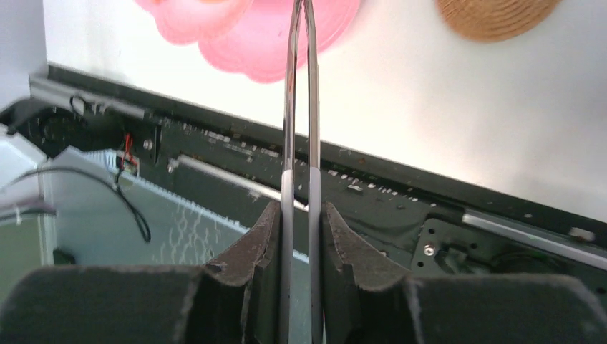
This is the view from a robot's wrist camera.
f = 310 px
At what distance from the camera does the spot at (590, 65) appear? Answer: 24 centimeters.
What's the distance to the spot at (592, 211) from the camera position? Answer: 26 centimeters.
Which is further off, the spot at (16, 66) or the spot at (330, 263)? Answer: The spot at (16, 66).
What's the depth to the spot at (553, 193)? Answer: 27 centimeters.
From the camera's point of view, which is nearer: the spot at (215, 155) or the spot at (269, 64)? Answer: The spot at (269, 64).
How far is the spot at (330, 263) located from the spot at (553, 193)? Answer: 28 centimeters.
